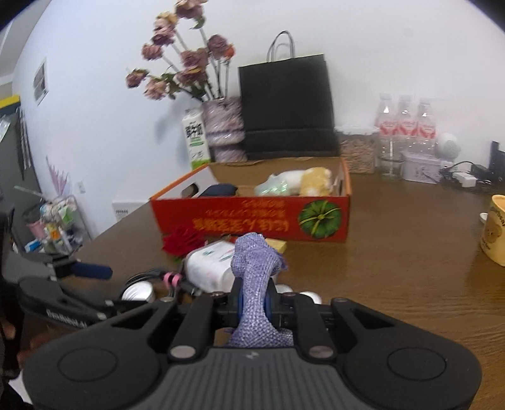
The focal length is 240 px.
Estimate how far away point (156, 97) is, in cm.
56.5
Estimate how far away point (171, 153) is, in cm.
91.4
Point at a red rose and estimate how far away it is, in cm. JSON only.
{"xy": [185, 239], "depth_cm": 30.5}
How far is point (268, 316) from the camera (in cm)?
9.5
